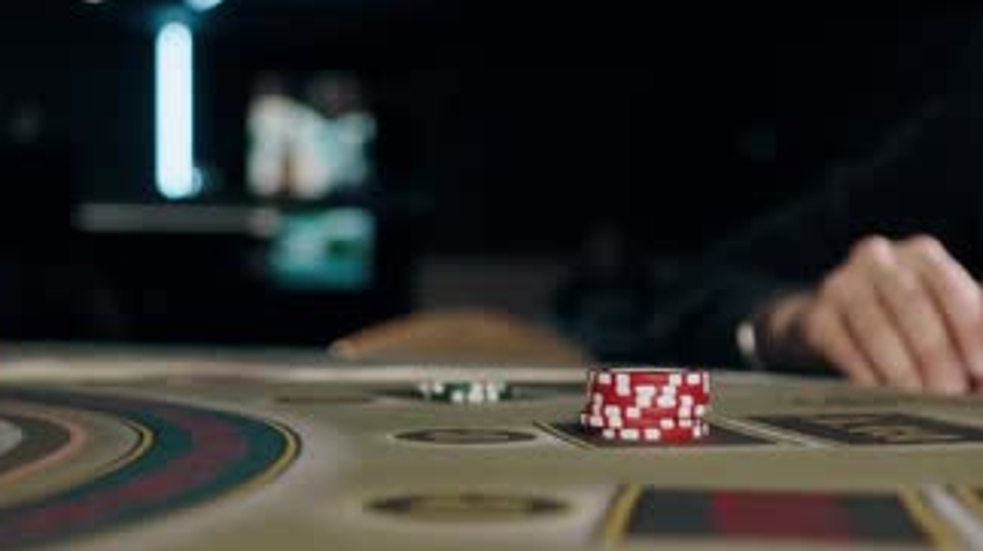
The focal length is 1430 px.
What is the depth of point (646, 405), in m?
1.073
